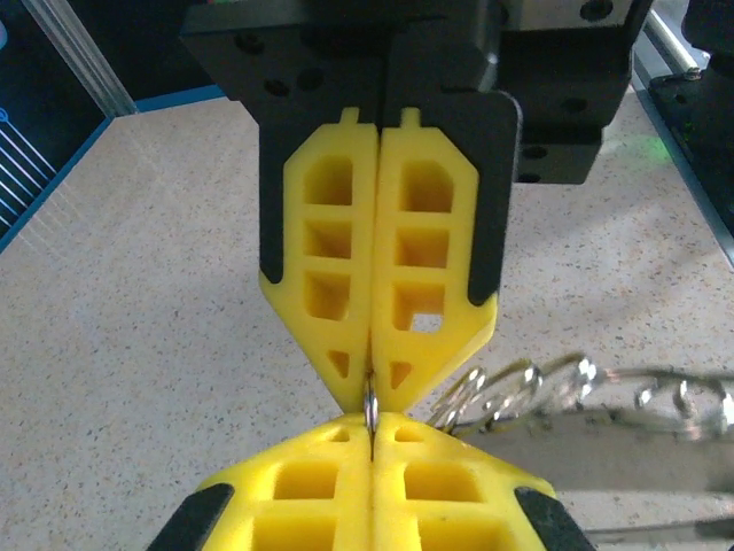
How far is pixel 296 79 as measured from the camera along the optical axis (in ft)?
0.32

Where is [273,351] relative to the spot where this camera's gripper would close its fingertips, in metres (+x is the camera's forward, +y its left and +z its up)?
(0.241, 0.071, -0.023)

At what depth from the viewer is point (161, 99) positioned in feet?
2.38

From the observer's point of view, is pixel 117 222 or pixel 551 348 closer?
pixel 551 348

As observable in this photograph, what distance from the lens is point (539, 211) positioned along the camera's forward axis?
0.36 meters

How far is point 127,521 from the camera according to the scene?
27.5cm

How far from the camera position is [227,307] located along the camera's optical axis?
375 mm

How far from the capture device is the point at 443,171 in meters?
0.09

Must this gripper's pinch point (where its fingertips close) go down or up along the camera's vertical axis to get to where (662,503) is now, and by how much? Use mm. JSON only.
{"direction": "down", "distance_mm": 79}

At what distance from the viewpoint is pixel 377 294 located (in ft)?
0.29

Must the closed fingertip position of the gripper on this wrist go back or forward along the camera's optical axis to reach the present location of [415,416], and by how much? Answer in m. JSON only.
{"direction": "forward", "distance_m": 0.182}

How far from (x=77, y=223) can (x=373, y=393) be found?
0.56m

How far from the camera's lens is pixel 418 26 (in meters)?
0.08

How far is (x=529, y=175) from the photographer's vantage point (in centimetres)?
13.4

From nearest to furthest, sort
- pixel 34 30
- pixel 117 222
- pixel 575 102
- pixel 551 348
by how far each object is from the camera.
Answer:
pixel 575 102 → pixel 551 348 → pixel 117 222 → pixel 34 30

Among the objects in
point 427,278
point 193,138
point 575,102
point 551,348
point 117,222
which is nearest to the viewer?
point 427,278

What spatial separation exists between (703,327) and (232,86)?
11.68 inches

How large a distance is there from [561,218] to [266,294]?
0.31 m

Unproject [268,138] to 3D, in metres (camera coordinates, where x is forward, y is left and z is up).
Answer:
(0.093, 0.021, 0.029)

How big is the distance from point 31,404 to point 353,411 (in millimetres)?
382

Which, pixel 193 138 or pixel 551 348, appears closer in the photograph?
pixel 551 348

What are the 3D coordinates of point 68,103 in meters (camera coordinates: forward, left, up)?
(0.672, 0.455, 0.260)

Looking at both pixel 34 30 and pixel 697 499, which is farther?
pixel 34 30

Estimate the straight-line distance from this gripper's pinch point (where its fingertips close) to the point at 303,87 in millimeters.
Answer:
76

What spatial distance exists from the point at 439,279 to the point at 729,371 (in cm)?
25.7

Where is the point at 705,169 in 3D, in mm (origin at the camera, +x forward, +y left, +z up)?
(342, -263, 82)
